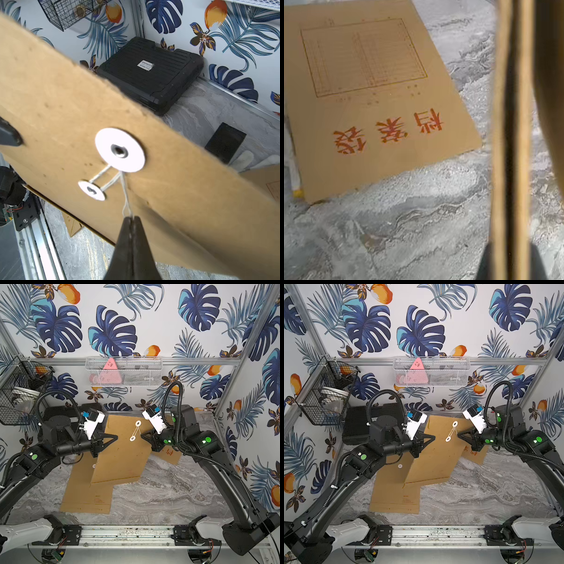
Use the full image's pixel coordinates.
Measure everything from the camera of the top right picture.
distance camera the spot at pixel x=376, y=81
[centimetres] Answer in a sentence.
The estimated depth of the spot at pixel x=376, y=81 from the camera is 60.6 centimetres.
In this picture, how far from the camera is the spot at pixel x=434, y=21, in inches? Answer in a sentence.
The camera sees the spot at pixel x=434, y=21 at a depth of 27.8 inches.
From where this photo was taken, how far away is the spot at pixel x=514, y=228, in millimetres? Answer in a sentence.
In camera coordinates, the spot at pixel x=514, y=228 has a depth of 69 millimetres.
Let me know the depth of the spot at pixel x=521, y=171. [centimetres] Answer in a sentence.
Looking through the camera, the spot at pixel x=521, y=171 is about 6.5 centimetres away.
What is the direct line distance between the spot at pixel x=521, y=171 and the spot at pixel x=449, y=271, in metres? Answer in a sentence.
The distance of the spot at pixel x=521, y=171 from the spot at pixel x=449, y=271 is about 0.442 metres.
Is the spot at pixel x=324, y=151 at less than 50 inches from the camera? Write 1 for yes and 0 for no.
1
